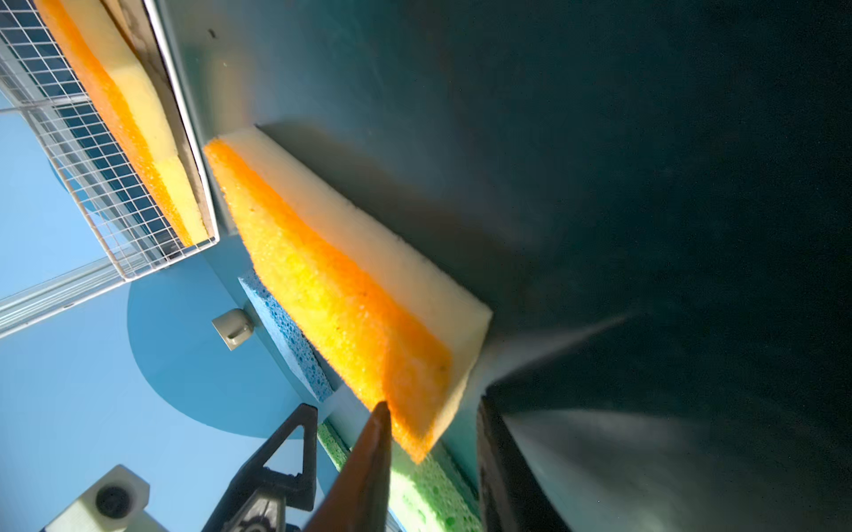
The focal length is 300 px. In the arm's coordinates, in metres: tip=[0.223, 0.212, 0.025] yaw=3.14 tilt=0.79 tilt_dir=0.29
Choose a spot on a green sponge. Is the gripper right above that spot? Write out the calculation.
Green sponge: at (433, 501)
Spot straight below the gripper: (424, 413)
Gap right in the image ≈ 0.006 m
Gap up in the image ≈ -0.065 m
Image right, in the arm's axes = (cos(yaw), sin(yaw)) = (cos(3.14), sin(3.14)) = (-1.000, 0.002)
Image up, in the arm's axes = (-sin(yaw), cos(yaw)) = (-0.002, -1.000)
Move = gap right × image right + gap up × image up = 0.006 × (-1.000, 0.002) + (-0.065) × (-0.002, -1.000) = (-0.006, 0.065) m
Goal = tip + move = (0.223, 0.212) + (-0.006, 0.065) = (0.217, 0.277) m
Length of the move = √((-0.006)² + 0.065²) = 0.065 m
Lined up (within 0.02 m)? 0.065 ≥ 0.02, so no
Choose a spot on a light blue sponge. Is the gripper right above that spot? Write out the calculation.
Light blue sponge: at (294, 346)
Spot straight below the gripper: (424, 413)
Gap right in the image ≈ -0.158 m
Gap up in the image ≈ -0.128 m (measured in the arm's xy plane; from this camera angle, the point appears above the landing spot)
Image right, in the arm's axes = (cos(yaw), sin(yaw)) = (cos(3.14), sin(3.14)) = (-1.000, 0.002)
Image up, in the arm's axes = (-sin(yaw), cos(yaw)) = (-0.002, -1.000)
Move = gap right × image right + gap up × image up = -0.158 × (-1.000, 0.002) + (-0.128) × (-0.002, -1.000) = (0.158, 0.128) m
Goal = tip + move = (0.223, 0.212) + (0.158, 0.128) = (0.381, 0.340) m
Length of the move = √(0.158² + 0.128²) = 0.203 m
Lined up (within 0.02 m)? 0.203 ≥ 0.02, so no
